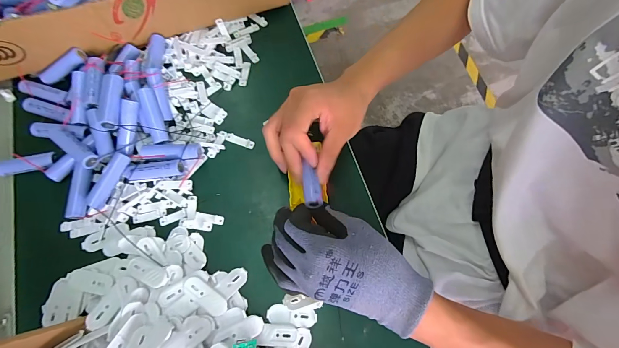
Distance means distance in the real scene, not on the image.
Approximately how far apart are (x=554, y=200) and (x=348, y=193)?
210mm

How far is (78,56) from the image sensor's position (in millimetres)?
370

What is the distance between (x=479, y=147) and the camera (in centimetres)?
42.3

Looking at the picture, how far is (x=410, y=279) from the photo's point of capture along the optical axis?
0.26 meters

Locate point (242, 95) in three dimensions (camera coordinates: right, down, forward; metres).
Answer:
(-0.088, -0.104, 0.400)

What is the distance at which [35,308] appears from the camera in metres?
0.31

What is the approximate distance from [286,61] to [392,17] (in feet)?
3.94

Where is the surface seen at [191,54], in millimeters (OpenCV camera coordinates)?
(-160, -162, 409)

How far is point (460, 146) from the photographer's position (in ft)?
1.44

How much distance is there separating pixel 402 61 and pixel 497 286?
1.015 feet

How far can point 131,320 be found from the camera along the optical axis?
0.914ft

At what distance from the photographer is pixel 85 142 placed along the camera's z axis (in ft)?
1.16

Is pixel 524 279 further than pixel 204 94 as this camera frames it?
No

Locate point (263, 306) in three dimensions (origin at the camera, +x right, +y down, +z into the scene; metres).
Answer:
(-0.047, 0.138, 0.313)

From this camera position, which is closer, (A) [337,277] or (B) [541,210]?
(A) [337,277]

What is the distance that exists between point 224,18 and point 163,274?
338mm

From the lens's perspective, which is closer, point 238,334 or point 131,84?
point 238,334

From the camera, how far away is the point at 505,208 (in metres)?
0.33

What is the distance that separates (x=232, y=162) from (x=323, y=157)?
124 mm

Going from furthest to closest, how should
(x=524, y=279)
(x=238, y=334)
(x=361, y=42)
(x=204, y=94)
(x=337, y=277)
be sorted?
(x=361, y=42)
(x=204, y=94)
(x=524, y=279)
(x=238, y=334)
(x=337, y=277)

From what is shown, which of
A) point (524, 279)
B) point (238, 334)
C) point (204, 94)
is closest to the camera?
point (238, 334)

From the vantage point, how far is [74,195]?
0.33m

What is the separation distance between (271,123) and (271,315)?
200 millimetres
